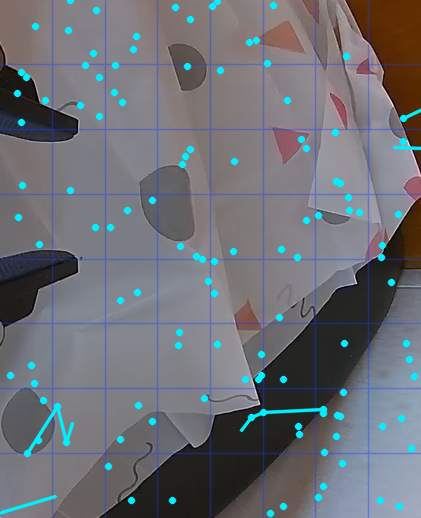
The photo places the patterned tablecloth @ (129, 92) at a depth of 15 cm.
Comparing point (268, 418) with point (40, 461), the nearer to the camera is point (40, 461).
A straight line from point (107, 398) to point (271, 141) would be 18 cm long.
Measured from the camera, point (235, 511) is 27 cm away.
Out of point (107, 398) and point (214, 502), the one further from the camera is point (214, 502).
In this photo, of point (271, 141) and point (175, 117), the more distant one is point (271, 141).
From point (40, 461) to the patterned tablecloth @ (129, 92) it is 17 cm.
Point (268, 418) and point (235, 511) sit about 9 cm from each other.
